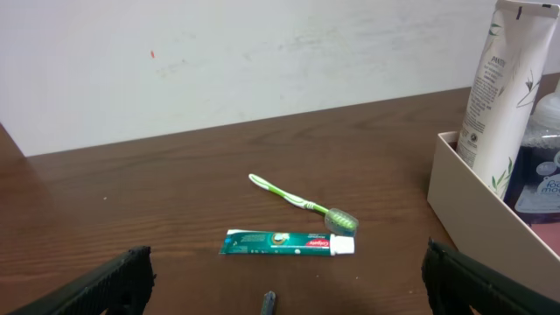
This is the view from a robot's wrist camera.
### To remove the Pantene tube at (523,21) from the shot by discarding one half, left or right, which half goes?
right

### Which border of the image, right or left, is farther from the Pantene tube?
left

